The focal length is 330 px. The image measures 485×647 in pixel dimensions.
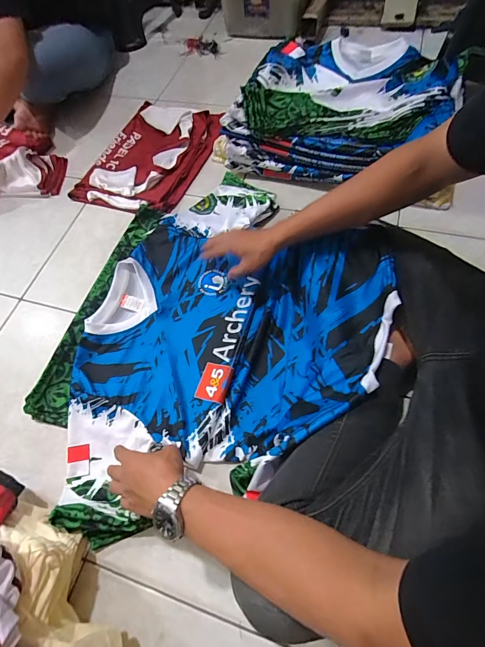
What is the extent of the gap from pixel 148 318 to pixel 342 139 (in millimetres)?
572

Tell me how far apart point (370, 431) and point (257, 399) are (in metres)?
0.220

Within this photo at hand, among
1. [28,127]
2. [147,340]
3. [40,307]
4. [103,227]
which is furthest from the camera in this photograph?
[28,127]

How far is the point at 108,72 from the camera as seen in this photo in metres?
1.114

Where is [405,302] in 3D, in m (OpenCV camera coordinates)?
(0.250, -0.032, 0.514)

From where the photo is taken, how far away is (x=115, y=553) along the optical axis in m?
0.525

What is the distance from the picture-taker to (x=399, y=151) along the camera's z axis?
0.453m

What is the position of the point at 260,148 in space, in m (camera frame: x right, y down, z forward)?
(0.042, -0.416, 0.793)

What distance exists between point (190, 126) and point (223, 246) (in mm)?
526

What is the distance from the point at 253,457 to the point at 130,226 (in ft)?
1.932

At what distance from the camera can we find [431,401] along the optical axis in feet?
1.460

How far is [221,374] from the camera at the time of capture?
629 millimetres

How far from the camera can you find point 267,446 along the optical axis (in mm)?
569

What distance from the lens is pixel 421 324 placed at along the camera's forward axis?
0.496m

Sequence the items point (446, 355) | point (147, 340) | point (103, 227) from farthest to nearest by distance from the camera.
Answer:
point (103, 227), point (147, 340), point (446, 355)

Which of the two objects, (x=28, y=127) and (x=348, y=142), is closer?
(x=348, y=142)

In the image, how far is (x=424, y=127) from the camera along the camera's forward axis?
0.653 meters

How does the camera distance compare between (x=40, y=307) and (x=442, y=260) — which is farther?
(x=40, y=307)

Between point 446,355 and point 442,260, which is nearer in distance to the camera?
point 446,355

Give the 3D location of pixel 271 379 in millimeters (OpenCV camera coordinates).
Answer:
(54, 105, 629)

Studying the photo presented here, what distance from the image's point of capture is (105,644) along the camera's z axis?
412 millimetres

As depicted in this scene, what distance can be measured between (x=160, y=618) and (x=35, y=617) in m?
0.179

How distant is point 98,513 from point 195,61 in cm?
126.2
